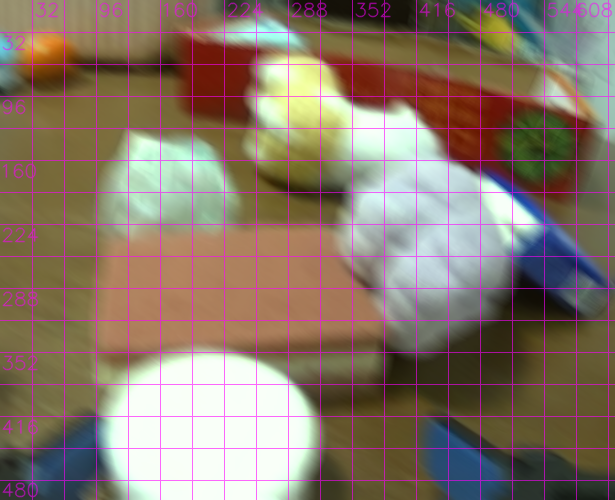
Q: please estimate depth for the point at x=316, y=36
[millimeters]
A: 586
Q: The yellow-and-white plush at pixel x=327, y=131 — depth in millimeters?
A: 303
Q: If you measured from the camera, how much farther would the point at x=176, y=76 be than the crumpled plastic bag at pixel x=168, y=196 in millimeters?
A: 314
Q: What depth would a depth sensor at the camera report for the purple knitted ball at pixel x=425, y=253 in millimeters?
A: 168
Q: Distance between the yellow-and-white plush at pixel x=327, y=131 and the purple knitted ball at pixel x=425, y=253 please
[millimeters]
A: 154
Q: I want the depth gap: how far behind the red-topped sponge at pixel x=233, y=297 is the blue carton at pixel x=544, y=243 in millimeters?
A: 29
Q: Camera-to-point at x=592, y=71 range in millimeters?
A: 1733
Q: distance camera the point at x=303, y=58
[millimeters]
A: 342
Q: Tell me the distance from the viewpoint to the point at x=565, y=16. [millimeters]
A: 2137
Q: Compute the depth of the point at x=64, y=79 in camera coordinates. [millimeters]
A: 522
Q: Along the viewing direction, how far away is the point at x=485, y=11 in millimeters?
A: 2444
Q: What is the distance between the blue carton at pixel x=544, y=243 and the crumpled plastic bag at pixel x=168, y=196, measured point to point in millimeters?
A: 161
